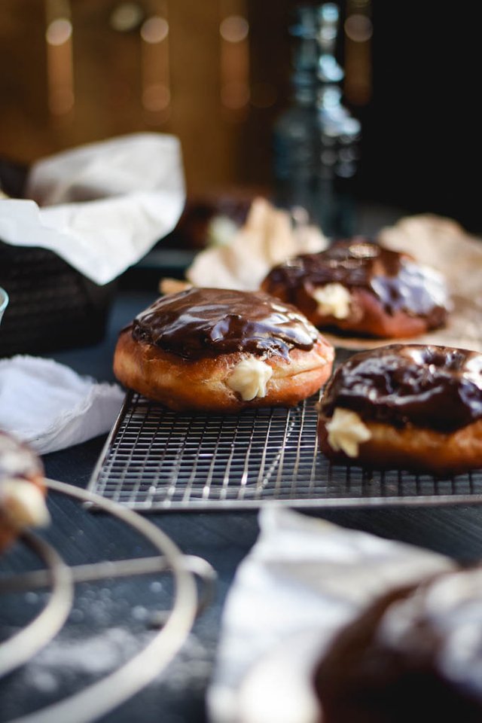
Compute the depth of the chocolate glaze seen at (224, 324) in camera coordinates. Measure in centimeters. Use a full sentence.

In camera coordinates, the chocolate glaze seen at (224, 324) has a depth of 60.0 centimetres.

How far into the scene is the cream filling seen at (346, 431), counting from the camera? Measure in centimeters. Use a full sentence.

The distance from the camera to the cream filling seen at (346, 431) is 53.2 centimetres.

What is the longest measurement of the chocolate glaze seen at (224, 324)? Measure in centimeters. Use a full sentence.

The longest measurement of the chocolate glaze seen at (224, 324) is around 8.5 centimetres.

For the cream filling seen at (346, 431), is its width over 3 centimetres? (yes/no)

No.

How much length does the doughnut seen at (222, 352) have? Measure in centimeters. Use a full sentence.

The overall length of the doughnut seen at (222, 352) works out to 10.1 centimetres.

